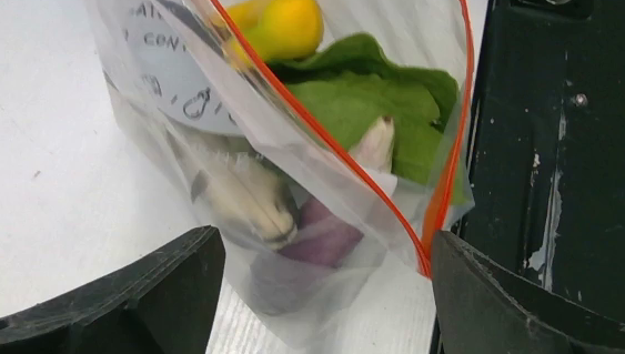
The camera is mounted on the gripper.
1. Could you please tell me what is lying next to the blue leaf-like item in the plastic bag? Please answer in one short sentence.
The leaf-like item is actually green, and a yellow item lies next to it.
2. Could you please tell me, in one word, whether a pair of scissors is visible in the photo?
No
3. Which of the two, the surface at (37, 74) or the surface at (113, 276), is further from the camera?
The surface at (37, 74)
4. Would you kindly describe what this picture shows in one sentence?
A clear plastic bag with orange-red edging, holding yellow, green, purple and pale items that look like vegetables, lies on a white surface beside a scuffed black panel, with two dark gripper fingers in the foreground.
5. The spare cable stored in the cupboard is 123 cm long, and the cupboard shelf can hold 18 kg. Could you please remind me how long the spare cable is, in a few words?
123 cm long
